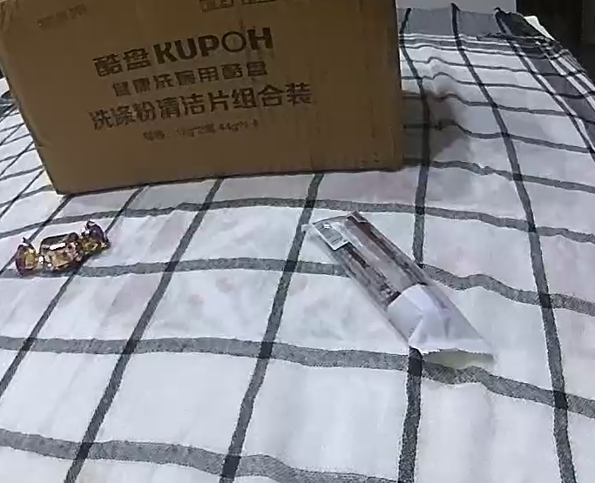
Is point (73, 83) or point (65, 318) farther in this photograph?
point (73, 83)

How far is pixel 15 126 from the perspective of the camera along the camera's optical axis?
53.7 cm

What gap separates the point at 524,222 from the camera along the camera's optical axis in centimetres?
26.1

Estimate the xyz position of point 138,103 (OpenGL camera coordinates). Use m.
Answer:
(-0.090, 0.084, -0.301)

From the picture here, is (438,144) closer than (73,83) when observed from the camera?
No

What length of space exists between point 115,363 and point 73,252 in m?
0.090

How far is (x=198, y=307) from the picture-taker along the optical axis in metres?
0.239

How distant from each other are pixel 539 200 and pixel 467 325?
0.117 metres

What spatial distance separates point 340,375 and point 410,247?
8.3 centimetres

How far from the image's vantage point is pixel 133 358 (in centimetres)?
21.9

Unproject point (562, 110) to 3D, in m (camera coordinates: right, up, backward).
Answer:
(0.200, 0.111, -0.369)

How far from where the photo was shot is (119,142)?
0.320 m

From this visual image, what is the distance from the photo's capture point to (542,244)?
0.246 meters

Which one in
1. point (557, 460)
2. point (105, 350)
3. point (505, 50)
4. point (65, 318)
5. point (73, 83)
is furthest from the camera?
point (505, 50)

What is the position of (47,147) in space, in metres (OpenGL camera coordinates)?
(-0.160, 0.069, -0.325)

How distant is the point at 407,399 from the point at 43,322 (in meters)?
0.181

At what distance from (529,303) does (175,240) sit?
18.1 centimetres

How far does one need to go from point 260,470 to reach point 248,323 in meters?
0.072

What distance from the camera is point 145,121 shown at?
308 millimetres

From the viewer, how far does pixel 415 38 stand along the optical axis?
1.800 ft

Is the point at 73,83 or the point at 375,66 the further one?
the point at 73,83

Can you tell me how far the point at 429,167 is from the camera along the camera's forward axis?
0.313 meters

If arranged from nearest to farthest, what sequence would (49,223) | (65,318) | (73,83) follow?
(65,318)
(73,83)
(49,223)
